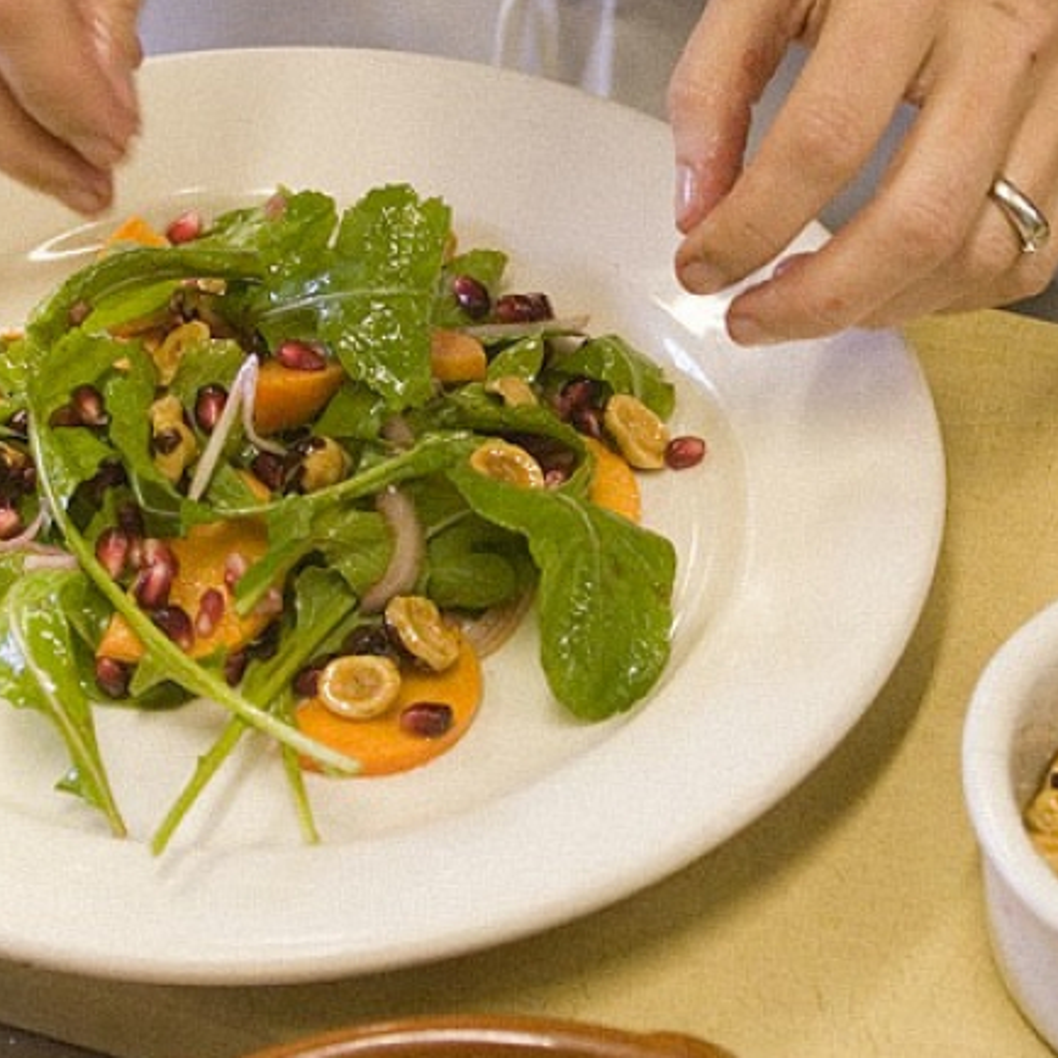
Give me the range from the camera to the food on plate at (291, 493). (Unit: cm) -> 68.6
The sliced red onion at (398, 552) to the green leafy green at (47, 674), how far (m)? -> 0.086
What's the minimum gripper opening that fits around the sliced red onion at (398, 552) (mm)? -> 8
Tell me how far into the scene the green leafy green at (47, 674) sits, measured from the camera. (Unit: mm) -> 637
